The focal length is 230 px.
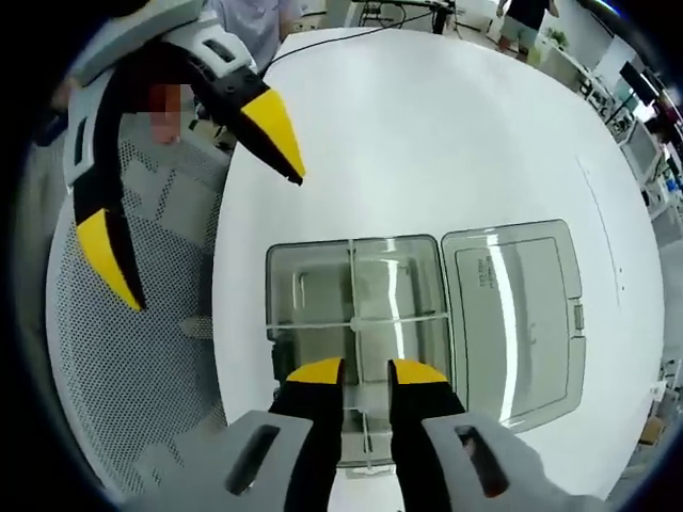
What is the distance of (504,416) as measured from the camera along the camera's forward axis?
0.11 m

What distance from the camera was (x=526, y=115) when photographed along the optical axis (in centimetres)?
26.4

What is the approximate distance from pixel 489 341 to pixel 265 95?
7.94 inches

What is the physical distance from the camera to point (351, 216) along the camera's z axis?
0.20m

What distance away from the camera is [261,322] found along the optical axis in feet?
0.58

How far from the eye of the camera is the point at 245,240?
19.6 cm

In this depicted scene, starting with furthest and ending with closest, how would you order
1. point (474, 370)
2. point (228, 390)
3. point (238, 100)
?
point (228, 390), point (474, 370), point (238, 100)

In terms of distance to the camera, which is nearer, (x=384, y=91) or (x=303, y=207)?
(x=303, y=207)

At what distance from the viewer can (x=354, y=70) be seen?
0.27m

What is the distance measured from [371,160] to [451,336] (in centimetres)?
18.3

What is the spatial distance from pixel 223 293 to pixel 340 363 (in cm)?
14.5

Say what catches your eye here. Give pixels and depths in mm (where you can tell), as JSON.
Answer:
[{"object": "white round table", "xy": [427, 128], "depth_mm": 235}, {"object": "clear grey compartment box", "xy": [308, 293]}, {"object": "black cable", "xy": [344, 38]}, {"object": "white mesh chair", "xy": [128, 373]}]

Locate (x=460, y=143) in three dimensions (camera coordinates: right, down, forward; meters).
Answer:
(0.125, -0.143, 0.230)

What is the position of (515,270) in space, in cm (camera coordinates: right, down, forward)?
(11.8, 0.8, 13.9)

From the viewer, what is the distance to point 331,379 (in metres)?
0.09

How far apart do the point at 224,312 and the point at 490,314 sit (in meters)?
0.22

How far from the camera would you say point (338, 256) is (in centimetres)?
18.2

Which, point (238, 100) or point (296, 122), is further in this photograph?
point (296, 122)
